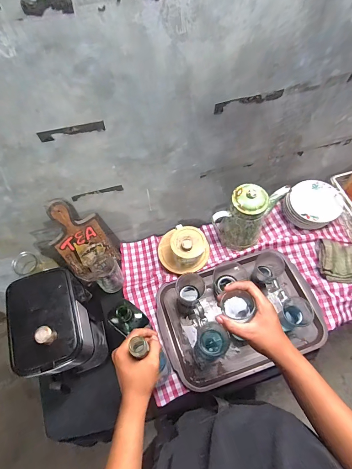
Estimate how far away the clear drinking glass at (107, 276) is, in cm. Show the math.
Edge pixels: (102, 257), (114, 293)
Physical span: about 11.1 cm
Span in pixels = sqrt((114 - 102)^2 + (293 - 257)^2) = 38 px
Focal length: about 270 px
Distance = focal length * physical span / span in pixels = 270 * 11.1 / 38 = 78.9 cm
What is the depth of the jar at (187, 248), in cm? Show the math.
Edge pixels: (189, 225), (189, 265)
Physical span: about 11.7 cm
Span in pixels = 265 - 225 = 40 px
Distance = focal length * physical span / span in pixels = 270 * 11.7 / 40 = 79.0 cm
